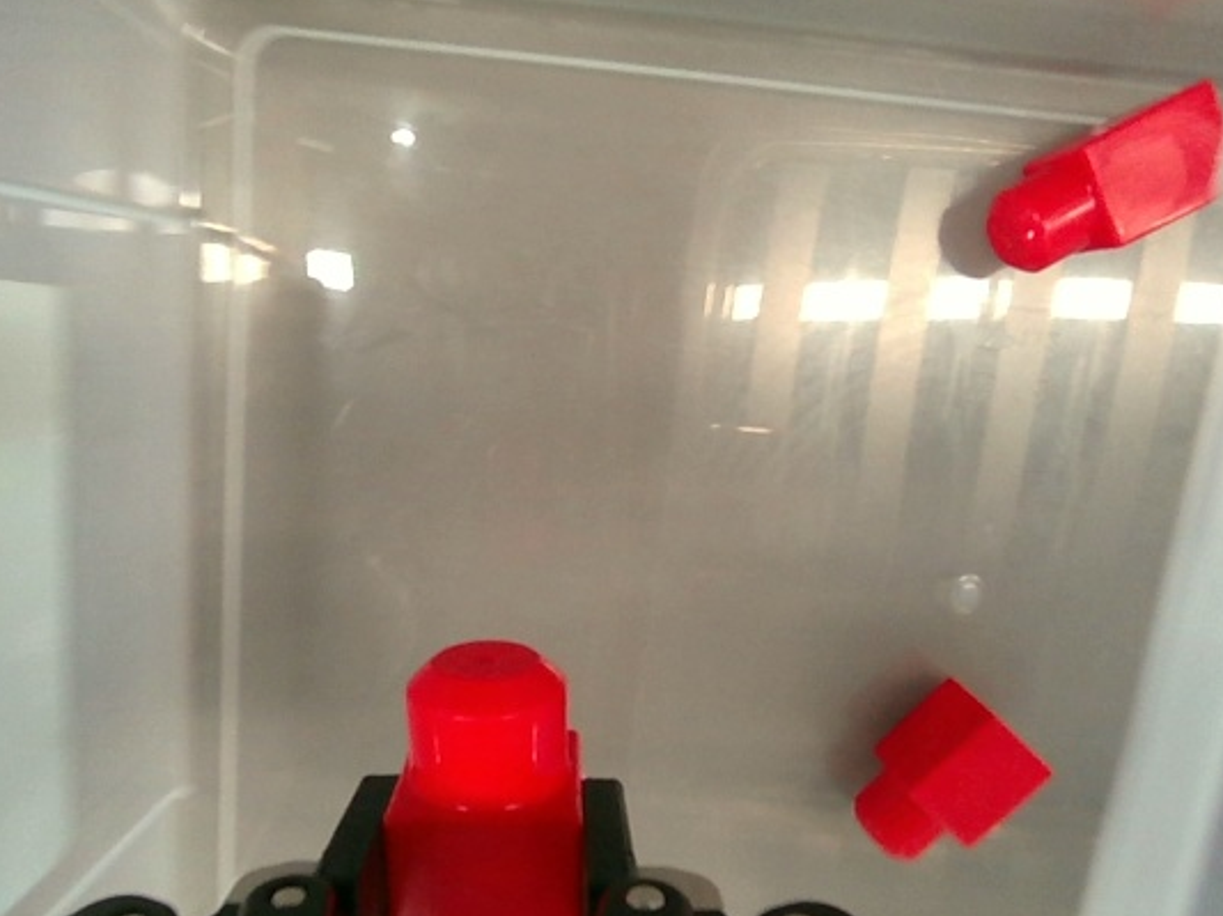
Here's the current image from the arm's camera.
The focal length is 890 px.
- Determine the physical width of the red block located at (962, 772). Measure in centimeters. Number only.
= 5.7
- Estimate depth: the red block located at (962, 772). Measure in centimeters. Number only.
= 27.9
